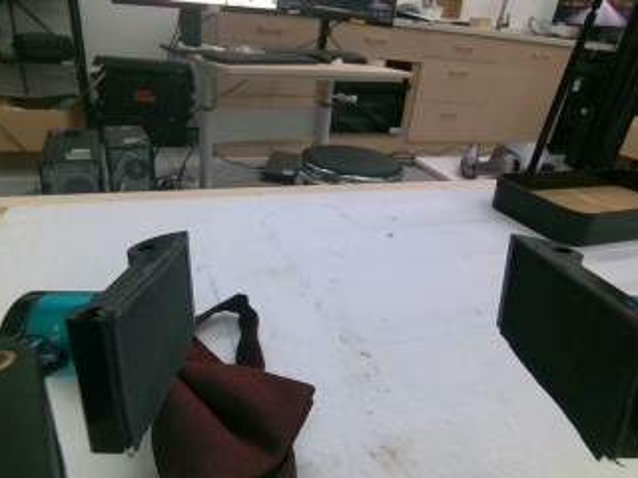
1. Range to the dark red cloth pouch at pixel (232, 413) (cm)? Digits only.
14.9
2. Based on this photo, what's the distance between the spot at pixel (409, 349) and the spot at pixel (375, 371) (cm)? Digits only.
2.6
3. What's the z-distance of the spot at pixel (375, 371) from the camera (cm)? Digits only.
20.6
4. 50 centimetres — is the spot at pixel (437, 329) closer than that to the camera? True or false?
True.
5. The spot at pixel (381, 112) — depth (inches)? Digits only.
114.5
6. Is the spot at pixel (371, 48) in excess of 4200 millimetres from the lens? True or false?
False.
